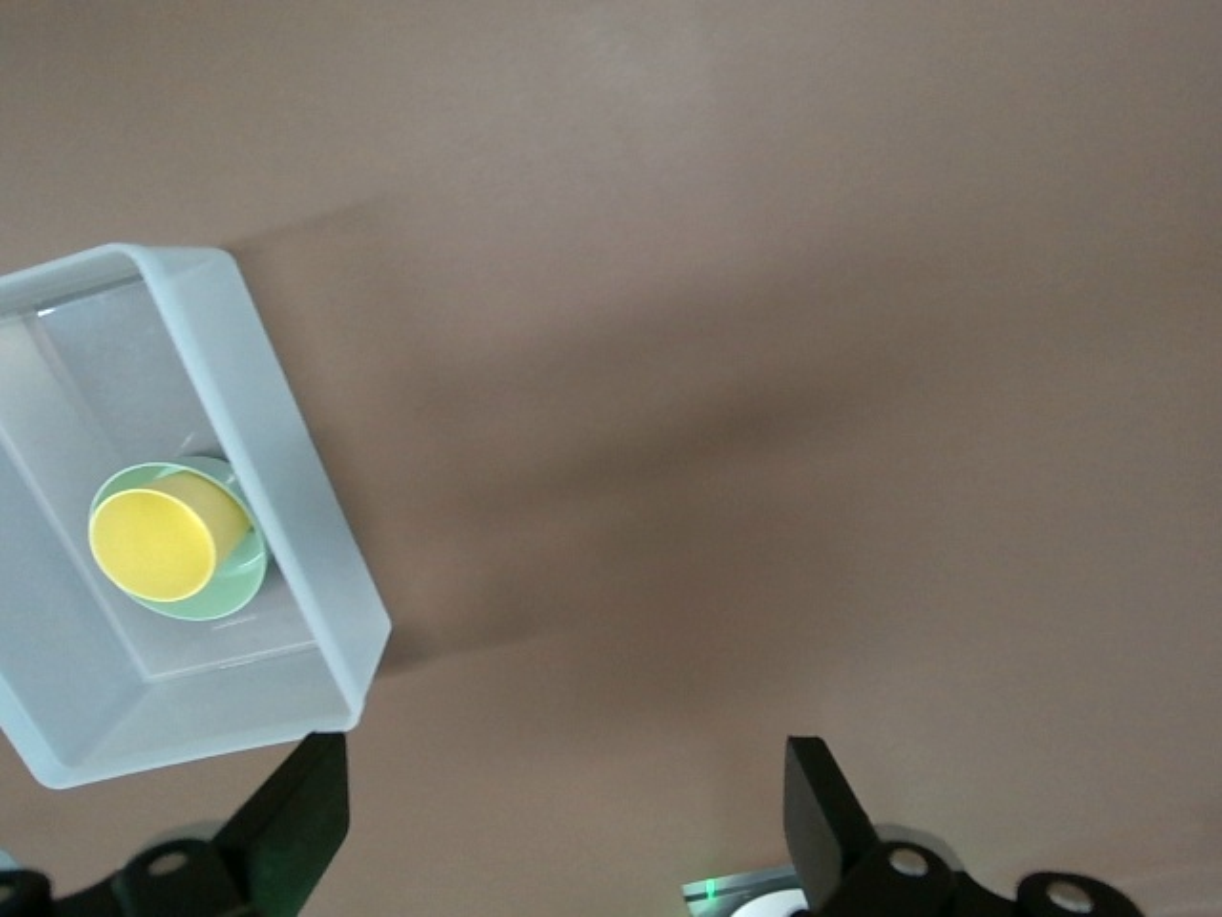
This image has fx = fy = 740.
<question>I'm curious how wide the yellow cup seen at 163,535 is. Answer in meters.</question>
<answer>approx. 0.086 meters</answer>
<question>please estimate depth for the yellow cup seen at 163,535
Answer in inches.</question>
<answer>approx. 18.0 inches</answer>
